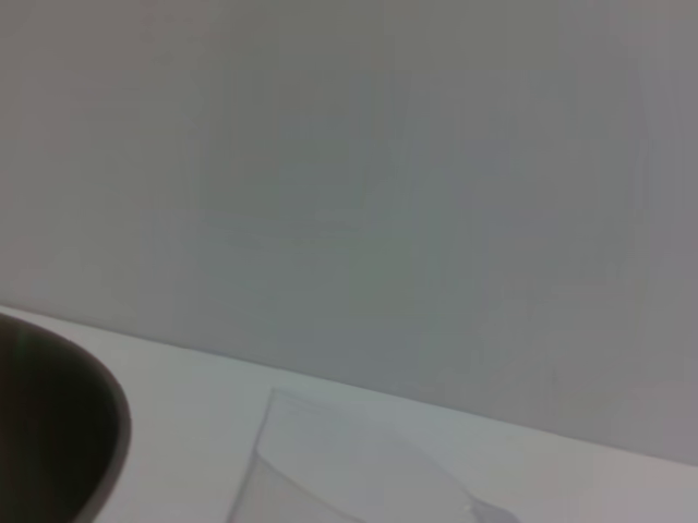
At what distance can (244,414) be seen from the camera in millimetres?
395

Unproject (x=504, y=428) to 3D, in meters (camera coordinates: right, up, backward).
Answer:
(0.090, -0.101, -0.404)

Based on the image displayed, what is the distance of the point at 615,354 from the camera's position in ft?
1.245

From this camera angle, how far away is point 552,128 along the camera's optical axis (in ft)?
1.144

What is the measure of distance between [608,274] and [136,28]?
0.966 ft

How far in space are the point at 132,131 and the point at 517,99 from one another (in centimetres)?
22.1

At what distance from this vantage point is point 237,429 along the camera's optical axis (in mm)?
380

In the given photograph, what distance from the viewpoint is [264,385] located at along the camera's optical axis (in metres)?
0.428

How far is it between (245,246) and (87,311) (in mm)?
117

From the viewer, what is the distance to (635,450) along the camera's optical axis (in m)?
0.394

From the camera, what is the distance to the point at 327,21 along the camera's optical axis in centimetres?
35.4

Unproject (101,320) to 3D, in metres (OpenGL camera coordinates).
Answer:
(-0.165, -0.038, -0.431)

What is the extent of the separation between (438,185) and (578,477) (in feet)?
0.588

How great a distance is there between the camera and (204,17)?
0.359 metres

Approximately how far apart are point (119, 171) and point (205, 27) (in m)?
0.103

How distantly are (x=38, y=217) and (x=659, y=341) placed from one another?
1.236 ft

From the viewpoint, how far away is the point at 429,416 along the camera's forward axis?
409 mm

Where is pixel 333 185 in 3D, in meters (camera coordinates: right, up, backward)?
(-0.014, 0.045, -0.386)
